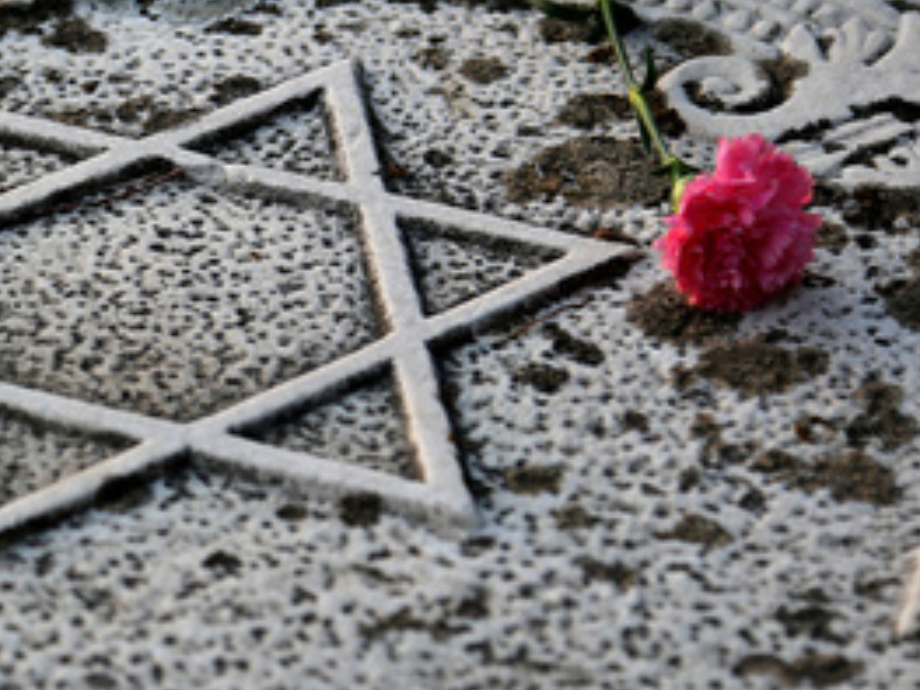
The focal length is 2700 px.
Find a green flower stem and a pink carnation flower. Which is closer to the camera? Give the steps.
Green flower stem: pixel (634, 82), depth ≈ 95.6 cm
Pink carnation flower: pixel (743, 229), depth ≈ 85.5 cm
Depths: 85.5 < 95.6
Closer: pink carnation flower
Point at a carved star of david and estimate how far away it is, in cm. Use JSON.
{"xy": [113, 422], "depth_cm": 83.8}
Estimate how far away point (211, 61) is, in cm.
98.7
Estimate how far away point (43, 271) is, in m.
0.896
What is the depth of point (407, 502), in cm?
81.4
